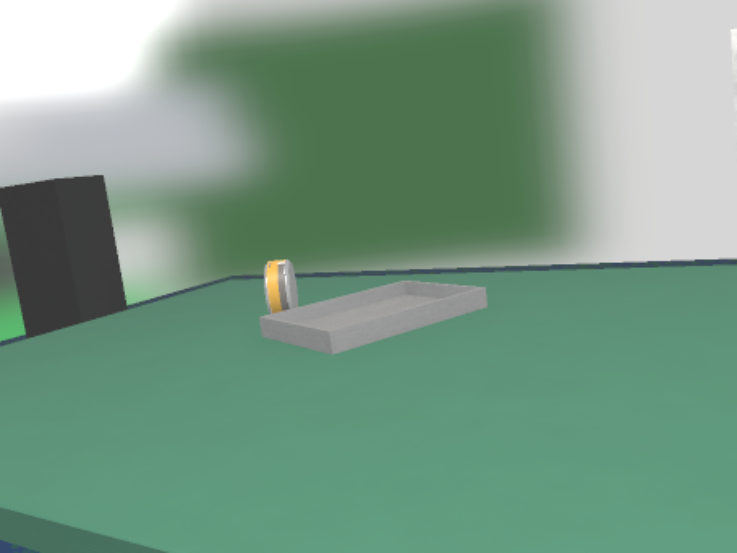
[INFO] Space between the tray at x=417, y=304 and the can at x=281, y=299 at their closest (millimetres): 29 mm
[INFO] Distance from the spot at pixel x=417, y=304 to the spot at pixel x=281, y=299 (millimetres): 188 mm
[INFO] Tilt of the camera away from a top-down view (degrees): 81°
